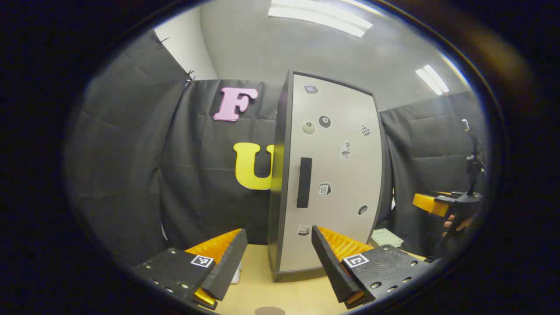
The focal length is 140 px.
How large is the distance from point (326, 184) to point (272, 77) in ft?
8.35

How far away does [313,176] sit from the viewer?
412 millimetres

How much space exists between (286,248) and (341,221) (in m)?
0.22

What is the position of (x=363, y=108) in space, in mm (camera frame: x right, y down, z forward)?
(351, -242, 470)

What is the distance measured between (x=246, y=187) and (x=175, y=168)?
50.1 cm

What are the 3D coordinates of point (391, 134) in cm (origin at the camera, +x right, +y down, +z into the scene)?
(96.2, -25.0, 88.9)

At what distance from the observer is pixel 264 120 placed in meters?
0.95

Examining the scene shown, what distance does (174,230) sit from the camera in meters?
0.65

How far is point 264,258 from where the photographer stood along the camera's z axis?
61.2cm

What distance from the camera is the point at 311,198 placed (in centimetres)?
40.4

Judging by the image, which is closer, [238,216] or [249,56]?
[238,216]

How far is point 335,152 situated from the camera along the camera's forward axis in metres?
0.43

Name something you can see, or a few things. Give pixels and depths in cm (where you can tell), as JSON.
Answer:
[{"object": "coaster", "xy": [270, 310]}, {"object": "cabinet", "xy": [332, 175], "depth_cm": 42.2}]

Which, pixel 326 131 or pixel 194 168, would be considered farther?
pixel 194 168

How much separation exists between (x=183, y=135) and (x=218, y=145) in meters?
0.28

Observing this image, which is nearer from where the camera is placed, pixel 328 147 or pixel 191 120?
pixel 328 147

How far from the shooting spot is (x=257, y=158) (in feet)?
2.87

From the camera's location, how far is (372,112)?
47.1cm
